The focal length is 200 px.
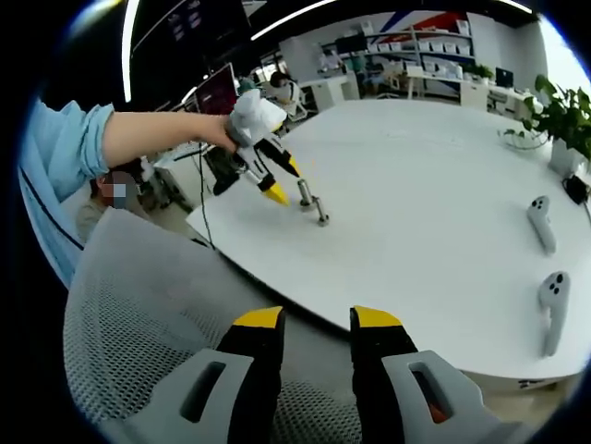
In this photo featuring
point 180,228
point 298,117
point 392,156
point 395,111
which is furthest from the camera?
point 298,117

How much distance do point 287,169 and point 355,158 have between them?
0.234m

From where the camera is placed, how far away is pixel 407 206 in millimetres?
336

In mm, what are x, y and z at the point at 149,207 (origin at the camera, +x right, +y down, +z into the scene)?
(-3449, -319, 3184)

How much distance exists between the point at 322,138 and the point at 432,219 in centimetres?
53.6

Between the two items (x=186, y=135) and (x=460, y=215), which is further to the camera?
(x=460, y=215)

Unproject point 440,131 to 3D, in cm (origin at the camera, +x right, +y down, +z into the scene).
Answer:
(46.5, -31.8, 51.6)

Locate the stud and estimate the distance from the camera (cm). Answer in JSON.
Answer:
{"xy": [320, 211], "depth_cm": 35.9}

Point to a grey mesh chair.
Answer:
(138, 324)

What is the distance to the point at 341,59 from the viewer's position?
3988 mm

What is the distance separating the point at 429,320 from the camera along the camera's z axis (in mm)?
191

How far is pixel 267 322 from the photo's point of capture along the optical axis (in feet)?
0.282

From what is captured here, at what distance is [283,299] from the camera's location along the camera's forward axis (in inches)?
11.84

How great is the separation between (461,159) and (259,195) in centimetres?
57.0

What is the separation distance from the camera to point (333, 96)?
10.431 ft

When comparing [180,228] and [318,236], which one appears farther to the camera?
[180,228]

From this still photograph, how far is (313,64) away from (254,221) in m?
6.565

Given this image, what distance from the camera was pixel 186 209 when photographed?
8.362 feet

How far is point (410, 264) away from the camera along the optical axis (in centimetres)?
25.8
